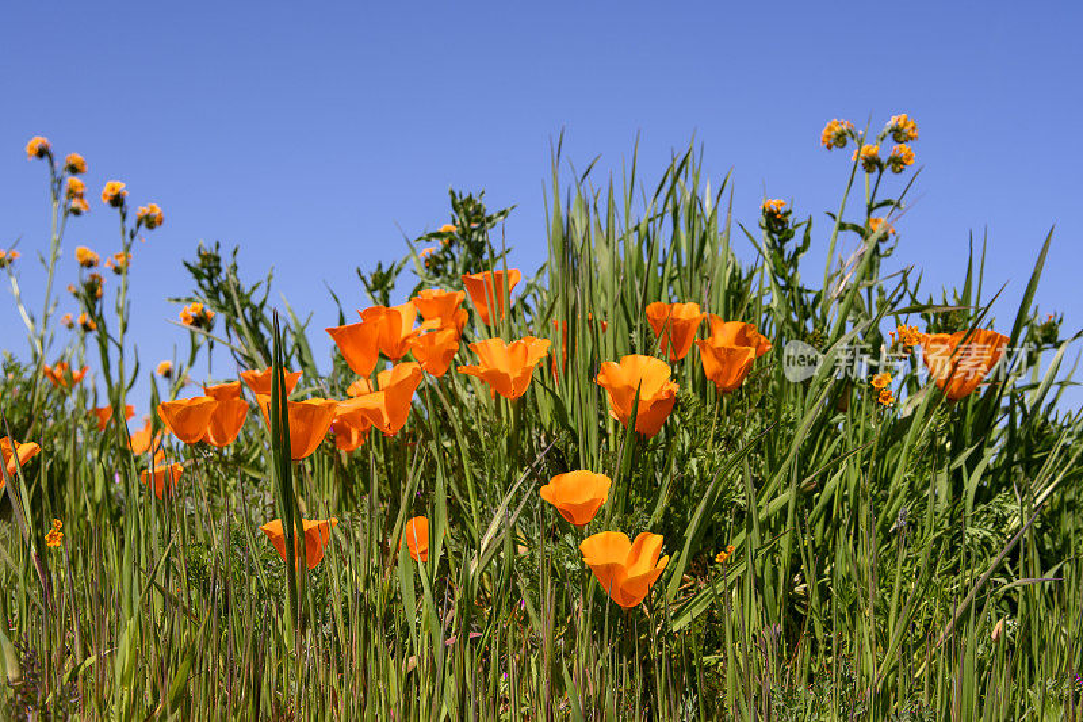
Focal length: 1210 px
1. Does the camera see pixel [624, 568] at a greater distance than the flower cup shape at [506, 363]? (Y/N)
N
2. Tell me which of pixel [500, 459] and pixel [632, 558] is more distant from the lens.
Pixel [500, 459]
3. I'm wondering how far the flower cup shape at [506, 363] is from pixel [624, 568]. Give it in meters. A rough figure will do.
0.14 m
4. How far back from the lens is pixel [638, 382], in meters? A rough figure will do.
0.61 m
